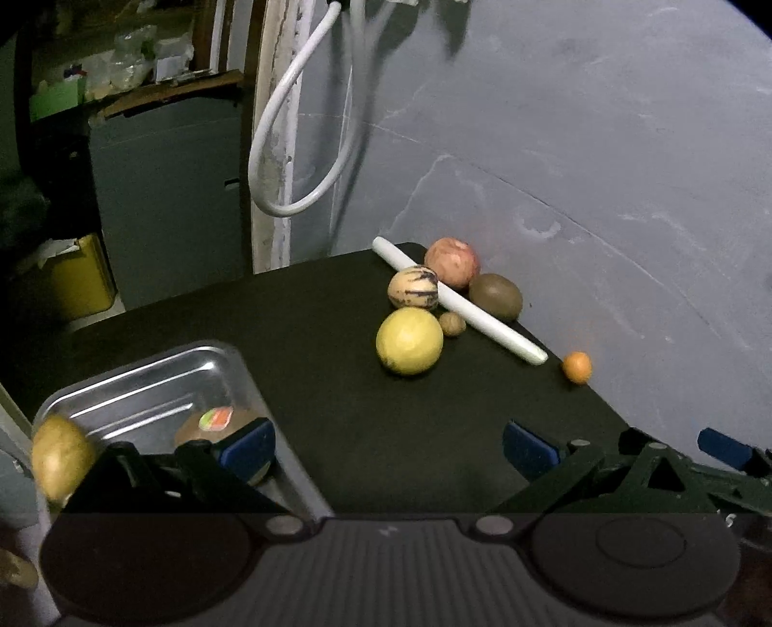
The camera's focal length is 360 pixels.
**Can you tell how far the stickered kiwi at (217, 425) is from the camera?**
194 mm

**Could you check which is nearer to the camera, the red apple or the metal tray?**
The metal tray

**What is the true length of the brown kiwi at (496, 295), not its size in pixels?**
66 mm

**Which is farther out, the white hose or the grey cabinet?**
The grey cabinet

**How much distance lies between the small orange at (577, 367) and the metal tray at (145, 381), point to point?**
405 mm

